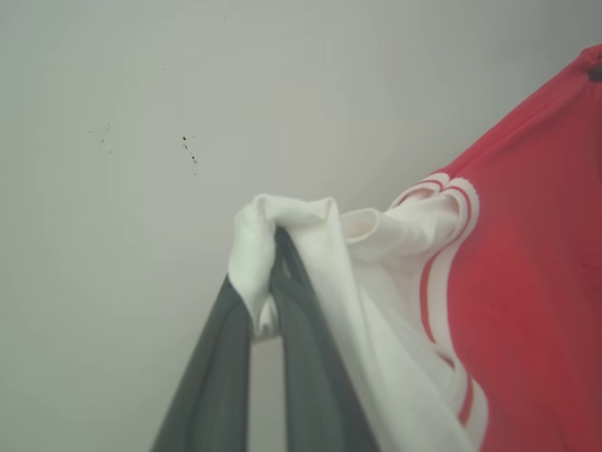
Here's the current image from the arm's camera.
**Question:** Let me check the distance from the spot at x=224, y=46 to the spot at x=195, y=125.
A: 172 mm B: 297 mm C: 99 mm D: 57 mm
**Answer:** C

**Question:** Need depth of the spot at x=6, y=79 from the camera.
A: 279 mm B: 174 mm
**Answer:** A

**Question:** Straight-line distance, the spot at x=70, y=259 to the spot at x=81, y=339?
A: 60 mm B: 88 mm C: 128 mm D: 188 mm
**Answer:** B

**Question:** If I'm looking through this camera, how far away is the spot at x=195, y=125?
A: 691 mm B: 1401 mm C: 2843 mm D: 341 mm
**Answer:** D

**Question:** How far away from the viewer does the spot at x=70, y=259 sit?
A: 305 mm B: 210 mm C: 144 mm
**Answer:** A

**Question:** need distance the spot at x=6, y=79 to the spot at x=46, y=96
A: 12 mm B: 28 mm C: 44 mm D: 18 mm
**Answer:** C

**Question:** The spot at x=46, y=96 — depth?
A: 86 mm B: 291 mm C: 47 mm D: 158 mm
**Answer:** B

**Question:** Can you tell if the spot at x=224, y=46 is more than 200 mm away from the camera?
A: No B: Yes
**Answer:** B

